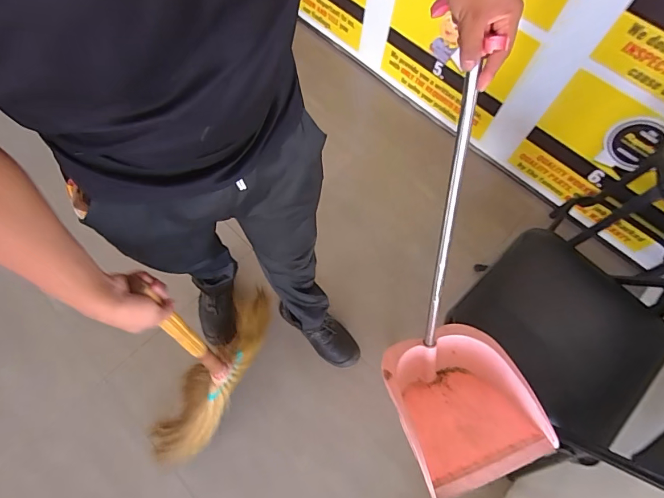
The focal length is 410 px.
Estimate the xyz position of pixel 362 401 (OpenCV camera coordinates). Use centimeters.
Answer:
(8.5, 44.0, 121.2)

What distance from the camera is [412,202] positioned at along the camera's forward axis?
61.19 inches

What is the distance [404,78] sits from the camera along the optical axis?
5.303 feet

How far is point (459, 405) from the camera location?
811 millimetres

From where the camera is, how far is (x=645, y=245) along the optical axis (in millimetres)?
1346

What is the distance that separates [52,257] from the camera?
437mm

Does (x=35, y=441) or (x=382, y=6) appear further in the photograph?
(x=382, y=6)

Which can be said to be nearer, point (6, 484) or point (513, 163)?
point (6, 484)

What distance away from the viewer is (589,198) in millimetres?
1344

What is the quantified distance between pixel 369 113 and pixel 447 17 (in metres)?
0.462

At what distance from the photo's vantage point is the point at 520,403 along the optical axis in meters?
0.784

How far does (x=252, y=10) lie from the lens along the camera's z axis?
288 mm

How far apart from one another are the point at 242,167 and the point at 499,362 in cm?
60.1

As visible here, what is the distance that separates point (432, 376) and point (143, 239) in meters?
0.609

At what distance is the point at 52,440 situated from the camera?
1263 millimetres

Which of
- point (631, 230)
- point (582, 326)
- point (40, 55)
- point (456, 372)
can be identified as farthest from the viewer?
point (631, 230)

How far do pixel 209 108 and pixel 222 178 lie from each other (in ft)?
0.632

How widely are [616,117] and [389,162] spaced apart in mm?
722

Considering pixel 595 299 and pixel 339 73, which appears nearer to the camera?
pixel 595 299

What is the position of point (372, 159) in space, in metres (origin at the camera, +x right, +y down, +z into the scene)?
(0.158, -0.360, 1.631)

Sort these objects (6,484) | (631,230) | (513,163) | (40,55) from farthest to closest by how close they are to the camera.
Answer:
(513,163) → (631,230) → (6,484) → (40,55)

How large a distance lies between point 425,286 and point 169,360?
2.774 feet

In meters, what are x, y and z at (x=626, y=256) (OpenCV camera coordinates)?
(0.971, 0.020, 1.416)
